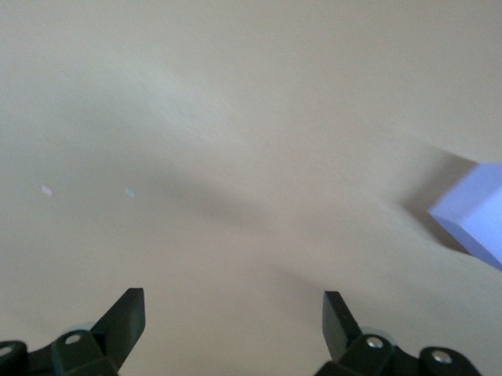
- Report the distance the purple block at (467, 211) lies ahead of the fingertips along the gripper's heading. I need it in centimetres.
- 6.4 cm.
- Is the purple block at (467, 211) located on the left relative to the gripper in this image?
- No.
